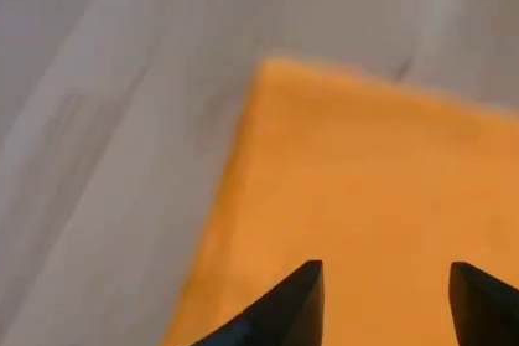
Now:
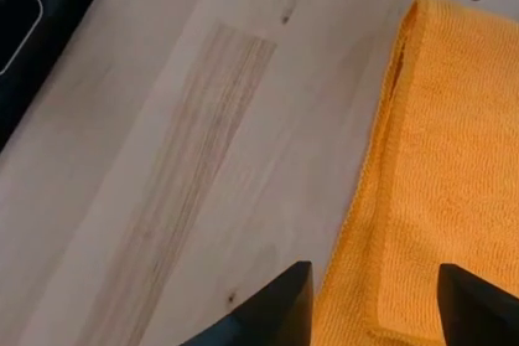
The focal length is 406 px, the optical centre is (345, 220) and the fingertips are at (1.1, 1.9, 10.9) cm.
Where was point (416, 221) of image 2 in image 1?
[257, 271]
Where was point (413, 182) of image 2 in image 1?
[257, 229]
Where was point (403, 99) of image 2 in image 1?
[249, 153]
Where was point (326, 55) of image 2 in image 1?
[177, 115]
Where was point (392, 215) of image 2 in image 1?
[234, 263]
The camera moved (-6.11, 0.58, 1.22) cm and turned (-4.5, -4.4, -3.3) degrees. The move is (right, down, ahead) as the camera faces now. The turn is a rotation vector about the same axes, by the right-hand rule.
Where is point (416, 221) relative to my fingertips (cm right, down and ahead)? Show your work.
In image 1: (257, 271)
Lens distortion: small
With the camera's turn undone = (257, 271) rotated by (4.5, 4.4, 3.3) degrees = (288, 234)
Parallax in x = 288 - 416 = -128 px
Pixels from centre = 288 - 345 = -57 px
Depth = (focal length * move right - pixels from centre * move ahead) / parallax = (406 * (-6.11) - (-57) * 1.22) / (-128) = (-2480.66 - (-69.54)) / (-128) = -2411.12 / (-128) = 18.8 cm
Right of the camera = (x - centre x) * depth / focal length = (416 - 345) * 18.8 / 406 = 3.3 cm
Down from the camera = (y - centre y) * depth / focal length = (221 - 220) * 18.8 / 406 = 0.0 cm
Offset = (right, down, depth) - fingertips = (3.3, 0.0, 18.8) - (1.1, 1.9, 10.9) = (2.2, -1.9, 7.9) cm
Would the fingertips close on that exact spot? no
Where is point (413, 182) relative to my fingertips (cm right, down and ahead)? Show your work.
In image 1: (257, 229)
Lens distortion: small
With the camera's turn undone = (257, 229) rotated by (4.5, 4.4, 3.3) degrees = (290, 193)
Parallax in x = 290 - 413 = -123 px
Pixels from centre = 290 - 345 = -55 px
Depth = (focal length * move right - pixels from centre * move ahead) / parallax = (406 * (-6.11) - (-55) * 1.22) / (-123) = (-2480.66 - (-67.1)) / (-123) = -2413.56 / (-123) = 19.6 cm
Right of the camera = (x - centre x) * depth / focal length = (413 - 345) * 19.6 / 406 = 3.3 cm
Down from the camera = (y - centre y) * depth / focal length = (182 - 220) * 19.6 / 406 = -1.8 cm
Offset = (right, down, depth) - fingertips = (3.3, -1.8, 19.6) - (1.1, 1.9, 10.9) = (2.2, -3.7, 8.7) cm
Would the fingertips close on that exact spot? no
